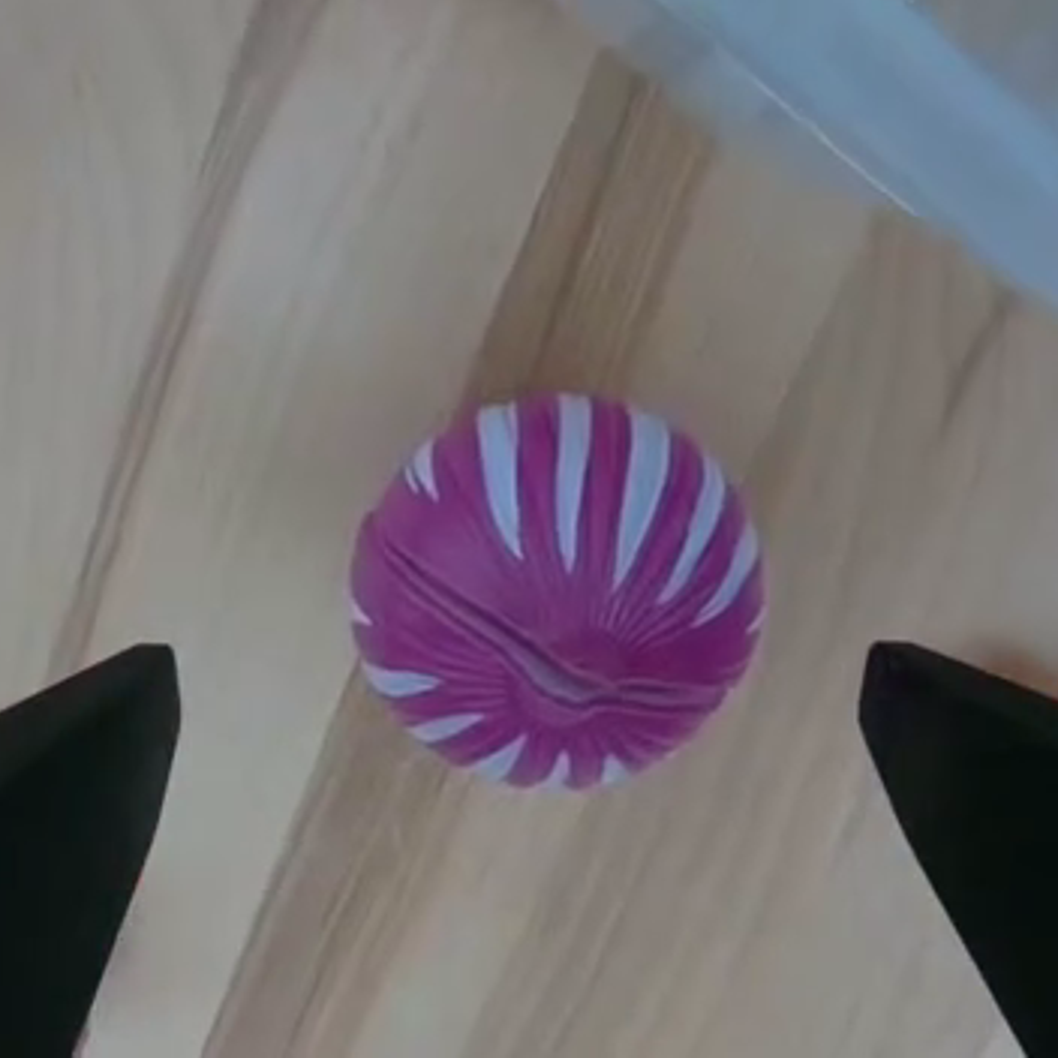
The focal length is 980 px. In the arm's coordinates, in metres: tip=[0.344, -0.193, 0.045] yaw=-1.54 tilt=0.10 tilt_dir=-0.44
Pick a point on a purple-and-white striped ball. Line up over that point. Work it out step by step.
Purple-and-white striped ball: at (557, 557)
Where the gripper would land: (514, 642)
Gap right in the image ≈ 0.005 m
Gap up in the image ≈ 0.011 m
Image right, in the arm's axes = (cos(yaw), sin(yaw)) = (cos(-1.54), sin(-1.54)) = (0.031, -1.000)
Image up, in the arm's axes = (-sin(yaw), cos(yaw)) = (1.000, 0.031)
Move = gap right × image right + gap up × image up = 0.005 × (0.031, -1.000) + 0.011 × (1.000, 0.031) = (0.011, -0.005) m
Goal = tip + move = (0.344, -0.193) + (0.011, -0.005) = (0.355, -0.198) m
Length of the move = √(0.011² + (-0.005)²) = 0.012 m
Lined up to begin with (within 0.02 m)? 0.012 < 0.02, so yes
